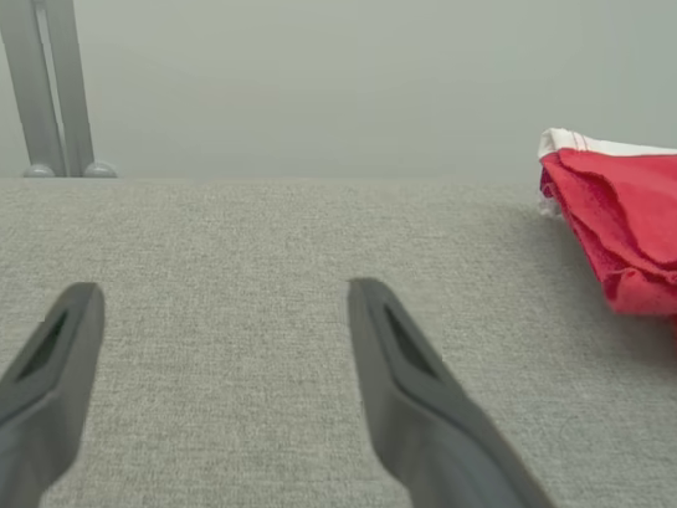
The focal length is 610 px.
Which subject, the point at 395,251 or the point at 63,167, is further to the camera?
the point at 63,167

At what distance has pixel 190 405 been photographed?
0.213 m

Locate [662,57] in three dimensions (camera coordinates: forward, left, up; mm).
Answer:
(691, -320, 198)

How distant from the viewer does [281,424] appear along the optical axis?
213 mm

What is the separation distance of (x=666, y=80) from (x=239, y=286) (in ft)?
1.972

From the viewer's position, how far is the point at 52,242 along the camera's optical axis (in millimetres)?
290

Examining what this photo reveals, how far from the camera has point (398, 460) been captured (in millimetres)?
89

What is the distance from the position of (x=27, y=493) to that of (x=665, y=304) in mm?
225

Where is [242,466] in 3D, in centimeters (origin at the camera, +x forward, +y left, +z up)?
(19.6, 3.1, -6.8)

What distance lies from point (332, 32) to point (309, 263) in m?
0.396

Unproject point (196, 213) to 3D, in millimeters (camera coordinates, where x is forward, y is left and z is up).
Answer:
(339, 79, 23)

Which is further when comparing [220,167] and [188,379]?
[220,167]

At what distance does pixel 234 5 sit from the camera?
1.954 feet

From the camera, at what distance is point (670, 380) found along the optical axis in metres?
0.262

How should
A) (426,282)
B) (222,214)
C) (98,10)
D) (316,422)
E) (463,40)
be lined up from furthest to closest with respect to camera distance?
1. (463,40)
2. (98,10)
3. (222,214)
4. (426,282)
5. (316,422)

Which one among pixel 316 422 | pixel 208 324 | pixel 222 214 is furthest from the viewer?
pixel 222 214

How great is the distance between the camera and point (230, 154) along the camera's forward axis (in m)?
0.681

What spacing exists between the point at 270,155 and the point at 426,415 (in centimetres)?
62.5

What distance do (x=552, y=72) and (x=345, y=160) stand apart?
0.223 m

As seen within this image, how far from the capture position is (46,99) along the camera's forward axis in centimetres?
61.6

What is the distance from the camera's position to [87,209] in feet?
1.087

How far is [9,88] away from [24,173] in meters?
0.100

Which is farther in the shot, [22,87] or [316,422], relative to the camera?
[22,87]
